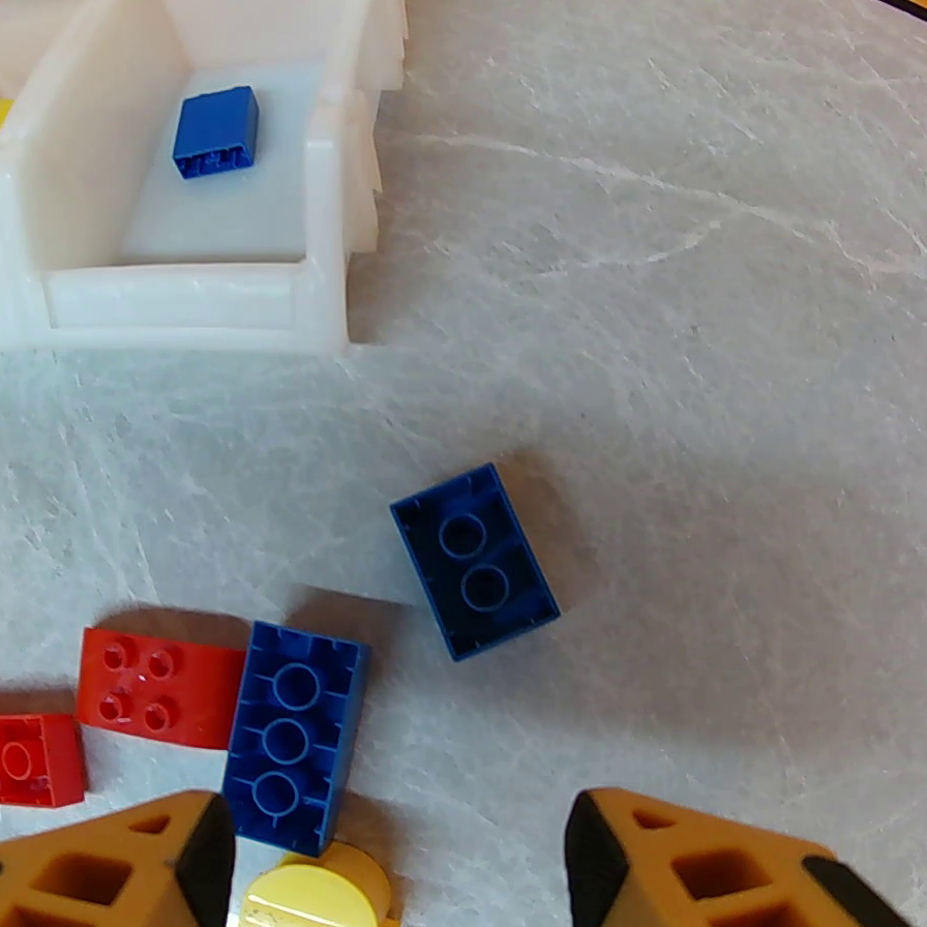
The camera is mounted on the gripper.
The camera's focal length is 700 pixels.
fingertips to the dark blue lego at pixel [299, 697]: 10 centimetres
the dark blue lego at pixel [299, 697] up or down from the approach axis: down
